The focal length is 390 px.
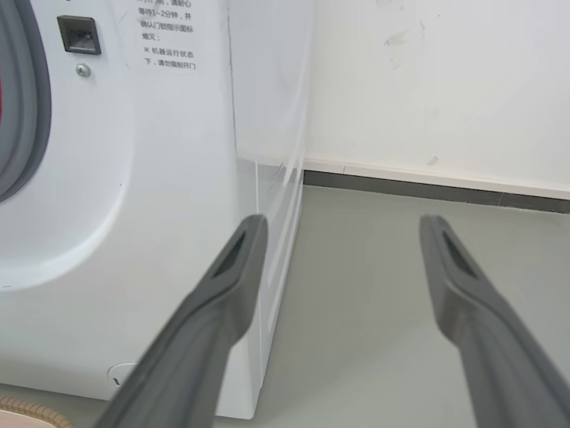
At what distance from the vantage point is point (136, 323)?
0.41 metres

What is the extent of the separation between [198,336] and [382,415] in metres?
0.54

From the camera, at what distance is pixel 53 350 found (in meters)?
0.47

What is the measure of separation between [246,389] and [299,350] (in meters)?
0.17

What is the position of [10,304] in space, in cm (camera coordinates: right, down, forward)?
(-27.1, 9.0, 41.8)

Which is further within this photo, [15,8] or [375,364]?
[375,364]

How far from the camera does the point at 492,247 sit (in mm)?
798

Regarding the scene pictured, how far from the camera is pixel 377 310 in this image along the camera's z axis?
67.7 centimetres

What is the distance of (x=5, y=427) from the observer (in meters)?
0.42

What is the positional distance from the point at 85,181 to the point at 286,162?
0.889ft

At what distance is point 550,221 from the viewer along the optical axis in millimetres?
868

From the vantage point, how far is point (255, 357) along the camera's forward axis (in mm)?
464

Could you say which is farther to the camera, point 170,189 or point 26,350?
point 26,350

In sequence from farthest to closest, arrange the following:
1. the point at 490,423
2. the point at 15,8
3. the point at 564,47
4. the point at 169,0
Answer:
the point at 564,47
the point at 15,8
the point at 169,0
the point at 490,423

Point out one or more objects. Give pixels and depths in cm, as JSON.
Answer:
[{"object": "dark skirting strip", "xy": [434, 190], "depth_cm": 92.0}]

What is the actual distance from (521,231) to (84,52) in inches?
35.42

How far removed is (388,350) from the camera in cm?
61.2

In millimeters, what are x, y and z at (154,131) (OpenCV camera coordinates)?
(-84, -54, 265)
